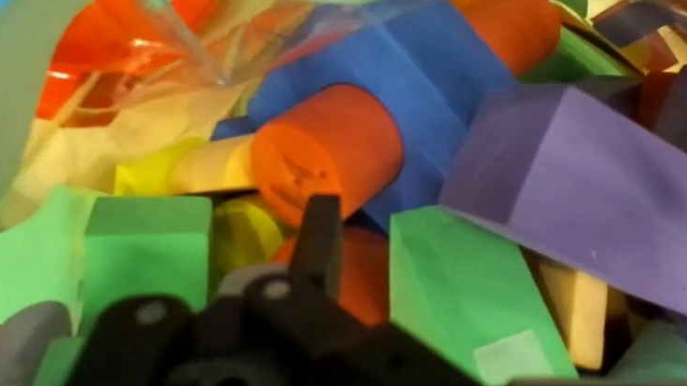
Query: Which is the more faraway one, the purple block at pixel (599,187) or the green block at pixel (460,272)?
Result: The green block sits farther back.
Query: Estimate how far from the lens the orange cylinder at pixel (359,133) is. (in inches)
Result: Maybe 7.9 in.
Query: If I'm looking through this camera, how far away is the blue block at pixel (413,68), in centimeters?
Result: Estimated at 19.4 cm.
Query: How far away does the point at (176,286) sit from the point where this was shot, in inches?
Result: 8.5 in or so.
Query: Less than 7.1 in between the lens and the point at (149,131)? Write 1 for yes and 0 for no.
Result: 0
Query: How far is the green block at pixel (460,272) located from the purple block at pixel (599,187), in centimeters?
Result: Roughly 4.6 cm in a straight line.
